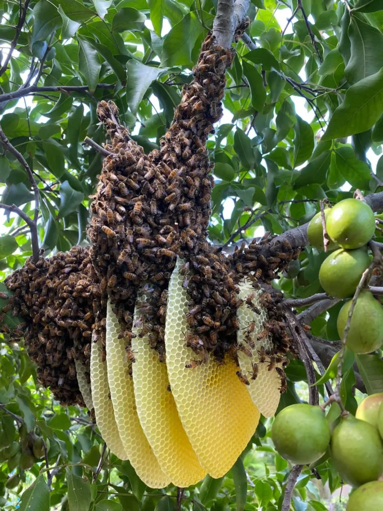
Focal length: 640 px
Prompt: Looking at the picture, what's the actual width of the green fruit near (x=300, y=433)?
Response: 4.7 centimetres

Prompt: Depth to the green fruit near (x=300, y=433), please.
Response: 49.5 centimetres

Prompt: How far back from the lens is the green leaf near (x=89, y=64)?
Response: 80.9 centimetres

